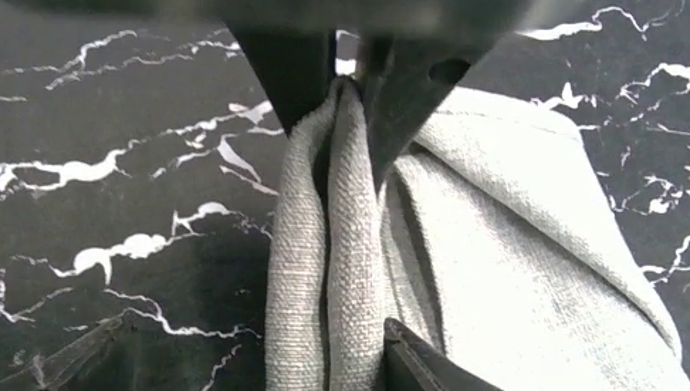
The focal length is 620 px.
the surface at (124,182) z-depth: 0.20 metres
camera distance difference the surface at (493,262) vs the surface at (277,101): 0.07 metres
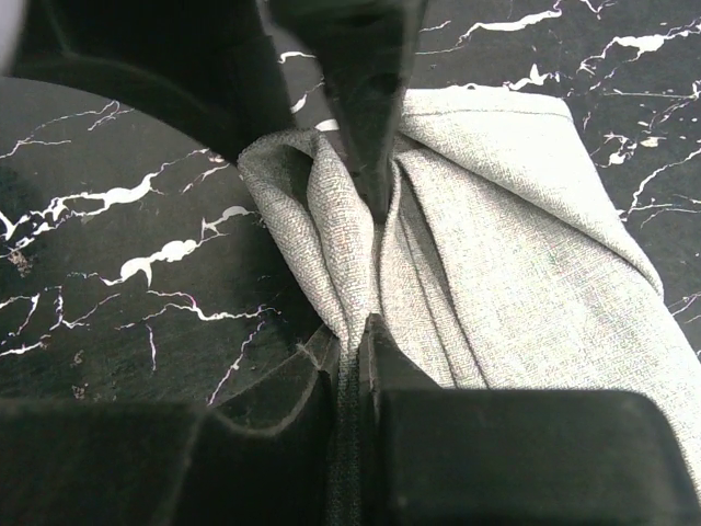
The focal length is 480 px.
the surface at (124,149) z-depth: 0.20 metres
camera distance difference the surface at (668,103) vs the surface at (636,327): 0.06 metres
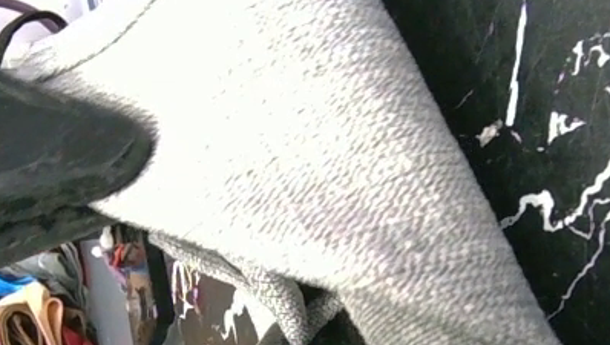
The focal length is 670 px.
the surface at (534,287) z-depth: 0.10 metres
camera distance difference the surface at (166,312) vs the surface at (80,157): 0.23 metres
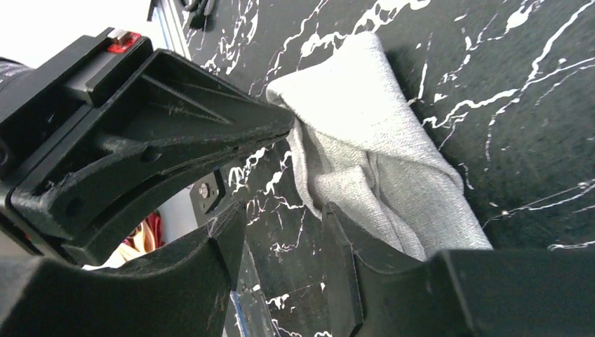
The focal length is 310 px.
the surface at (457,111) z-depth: 0.14 metres
